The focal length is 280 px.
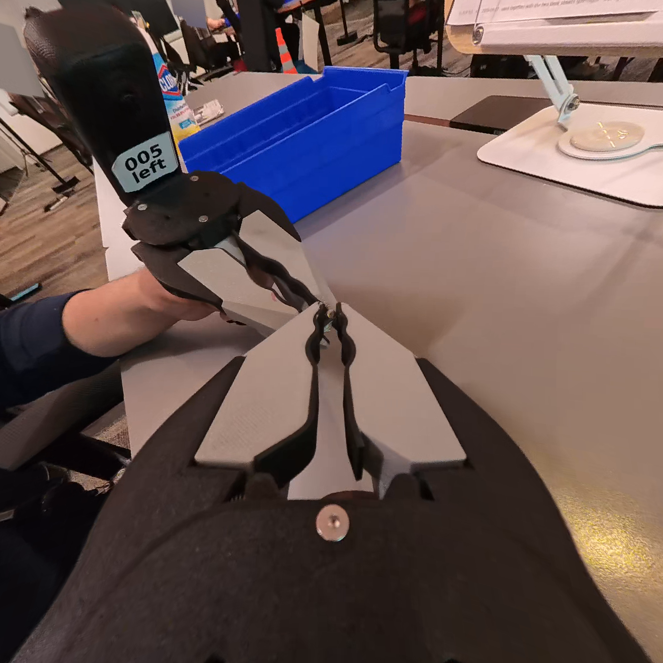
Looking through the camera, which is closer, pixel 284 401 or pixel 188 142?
pixel 284 401

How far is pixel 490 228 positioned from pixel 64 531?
0.502 meters

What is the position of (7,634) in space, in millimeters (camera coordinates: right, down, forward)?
(-222, 207, 191)

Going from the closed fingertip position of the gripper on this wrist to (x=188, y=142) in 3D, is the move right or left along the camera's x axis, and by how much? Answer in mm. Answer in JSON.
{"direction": "left", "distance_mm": 224}

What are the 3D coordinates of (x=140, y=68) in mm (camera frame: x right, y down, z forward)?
(-89, -122, 129)

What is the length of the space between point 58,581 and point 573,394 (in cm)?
40.9

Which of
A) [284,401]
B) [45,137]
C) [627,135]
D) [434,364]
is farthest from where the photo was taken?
[45,137]

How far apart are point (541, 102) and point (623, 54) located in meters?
0.264

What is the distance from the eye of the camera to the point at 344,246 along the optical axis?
0.340 m

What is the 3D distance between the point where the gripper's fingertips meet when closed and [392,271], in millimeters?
163

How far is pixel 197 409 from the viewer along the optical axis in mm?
76

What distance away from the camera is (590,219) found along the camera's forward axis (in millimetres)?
265

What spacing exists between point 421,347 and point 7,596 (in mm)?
360

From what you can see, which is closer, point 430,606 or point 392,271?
point 430,606

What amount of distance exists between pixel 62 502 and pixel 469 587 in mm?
386

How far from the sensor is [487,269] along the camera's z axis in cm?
26.3

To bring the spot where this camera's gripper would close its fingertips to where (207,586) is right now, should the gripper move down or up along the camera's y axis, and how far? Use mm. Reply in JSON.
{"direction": "down", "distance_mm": 53}

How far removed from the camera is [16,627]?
195mm

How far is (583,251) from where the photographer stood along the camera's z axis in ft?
0.808

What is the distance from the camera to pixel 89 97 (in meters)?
0.124

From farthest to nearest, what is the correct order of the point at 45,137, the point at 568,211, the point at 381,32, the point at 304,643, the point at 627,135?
the point at 45,137 → the point at 381,32 → the point at 627,135 → the point at 568,211 → the point at 304,643

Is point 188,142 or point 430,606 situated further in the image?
point 188,142

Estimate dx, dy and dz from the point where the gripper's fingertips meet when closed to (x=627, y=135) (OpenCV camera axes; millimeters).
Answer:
(324, -200, 151)

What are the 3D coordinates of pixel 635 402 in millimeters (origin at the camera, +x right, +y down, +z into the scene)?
(188, 44, 172)

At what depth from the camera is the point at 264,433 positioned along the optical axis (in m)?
0.070

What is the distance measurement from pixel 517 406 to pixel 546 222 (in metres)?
0.203

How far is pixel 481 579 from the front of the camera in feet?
0.142
